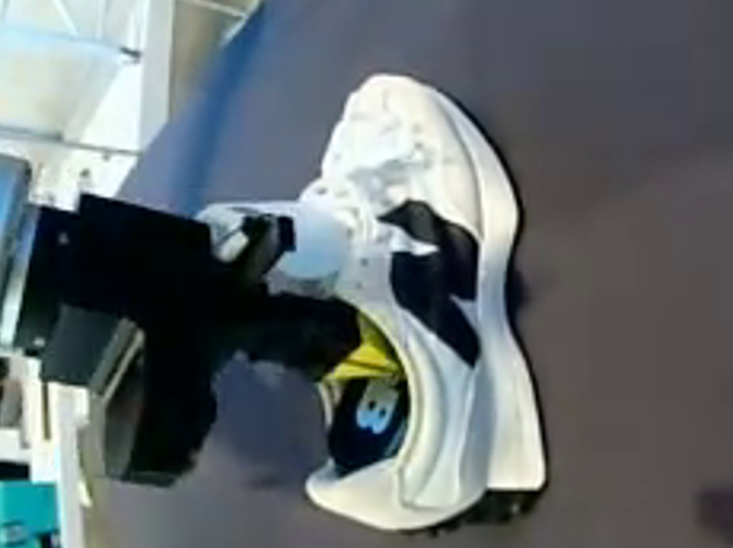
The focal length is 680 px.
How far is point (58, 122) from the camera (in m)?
4.009
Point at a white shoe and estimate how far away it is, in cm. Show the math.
Pixel: (409, 211)
Opposite edges: (332, 131), (472, 504)
Size in pixels = √((472 − 332)² + (504 − 131)²) = 398 px
True size ≈ 22.2 cm
Distance = focal length × true size / size in pixels = 680 × 22.2 / 398 = 37.9 cm
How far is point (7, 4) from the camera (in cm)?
284.3
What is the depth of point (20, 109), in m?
3.714
